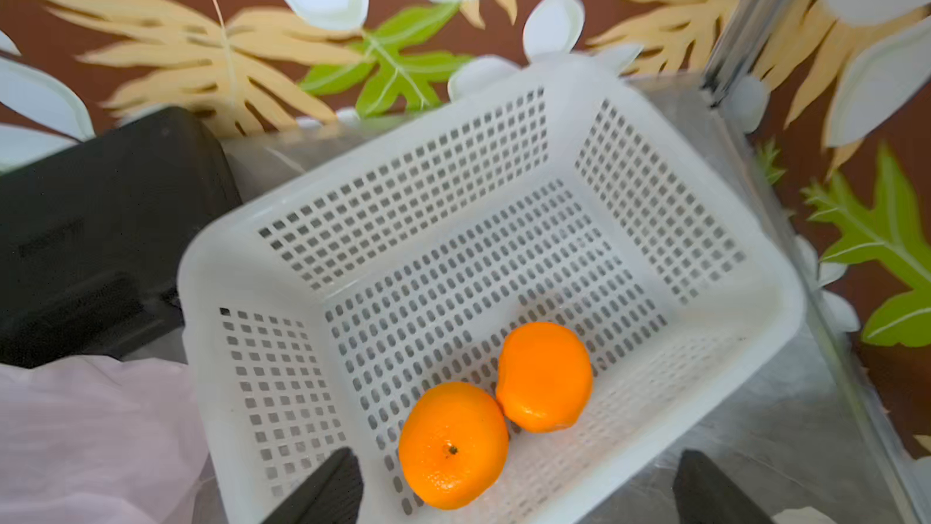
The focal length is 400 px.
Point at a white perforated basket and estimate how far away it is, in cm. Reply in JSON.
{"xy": [417, 186], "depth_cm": 33.7}
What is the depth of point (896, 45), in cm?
31.1
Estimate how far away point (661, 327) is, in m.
0.346
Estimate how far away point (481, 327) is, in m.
0.344
